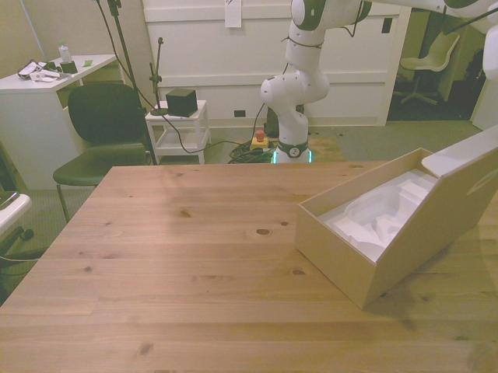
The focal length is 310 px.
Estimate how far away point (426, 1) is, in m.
0.610
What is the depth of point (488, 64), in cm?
38.1
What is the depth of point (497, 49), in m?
0.373
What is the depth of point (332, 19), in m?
0.768
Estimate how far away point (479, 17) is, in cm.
47.2
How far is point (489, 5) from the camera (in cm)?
44.5
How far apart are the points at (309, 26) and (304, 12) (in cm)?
3.7
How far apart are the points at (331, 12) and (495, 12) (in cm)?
42.9
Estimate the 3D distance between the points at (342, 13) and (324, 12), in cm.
5.3
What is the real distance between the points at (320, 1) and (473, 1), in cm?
35.9
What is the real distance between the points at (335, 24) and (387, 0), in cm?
17.9
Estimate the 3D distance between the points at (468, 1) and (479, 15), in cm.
3.5
